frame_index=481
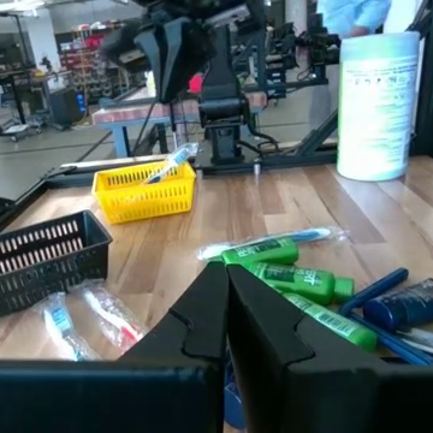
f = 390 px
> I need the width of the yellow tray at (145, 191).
14.5 cm
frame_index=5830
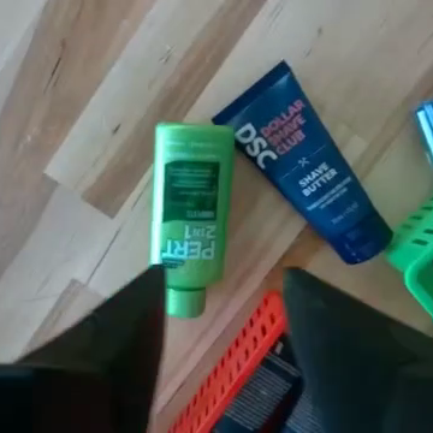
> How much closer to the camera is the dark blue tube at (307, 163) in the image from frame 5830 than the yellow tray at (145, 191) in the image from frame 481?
38.1 cm
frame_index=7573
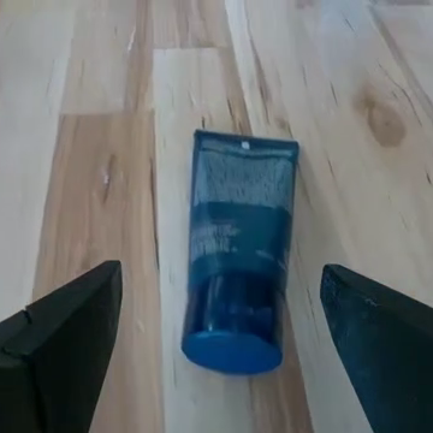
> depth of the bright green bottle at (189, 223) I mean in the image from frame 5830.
18.5 cm
